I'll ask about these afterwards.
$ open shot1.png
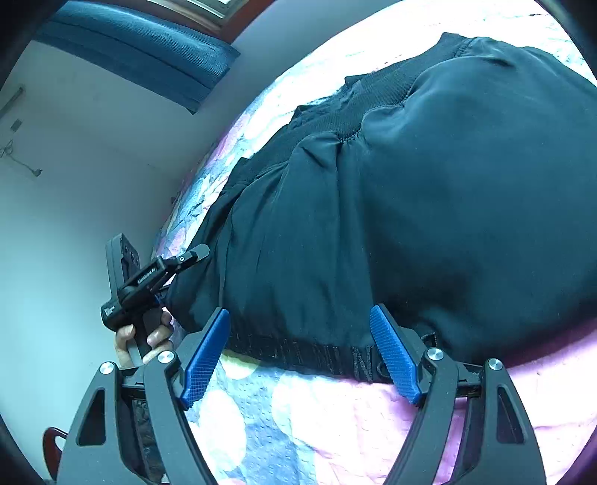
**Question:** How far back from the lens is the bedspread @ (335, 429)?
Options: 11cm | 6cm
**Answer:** 11cm

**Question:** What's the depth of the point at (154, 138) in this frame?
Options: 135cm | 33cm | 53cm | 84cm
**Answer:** 84cm

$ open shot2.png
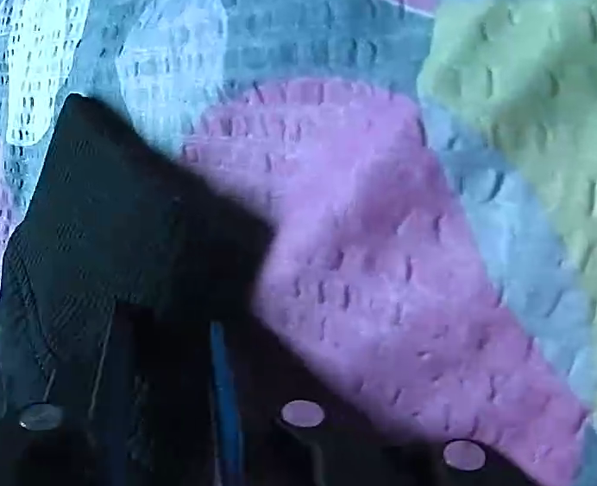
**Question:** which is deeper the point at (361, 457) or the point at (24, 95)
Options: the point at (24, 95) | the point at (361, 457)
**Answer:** the point at (24, 95)

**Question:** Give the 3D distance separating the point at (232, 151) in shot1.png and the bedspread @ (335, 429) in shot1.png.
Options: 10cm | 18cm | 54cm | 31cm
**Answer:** 54cm

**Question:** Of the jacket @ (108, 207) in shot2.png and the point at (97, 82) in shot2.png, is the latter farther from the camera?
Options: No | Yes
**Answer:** Yes

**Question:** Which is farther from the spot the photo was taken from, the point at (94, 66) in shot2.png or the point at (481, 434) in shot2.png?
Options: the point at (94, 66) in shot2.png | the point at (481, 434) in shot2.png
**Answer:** the point at (94, 66) in shot2.png

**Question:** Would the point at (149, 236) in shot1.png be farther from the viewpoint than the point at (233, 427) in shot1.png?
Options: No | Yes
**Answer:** Yes

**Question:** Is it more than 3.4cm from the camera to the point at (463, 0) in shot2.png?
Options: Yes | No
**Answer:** Yes

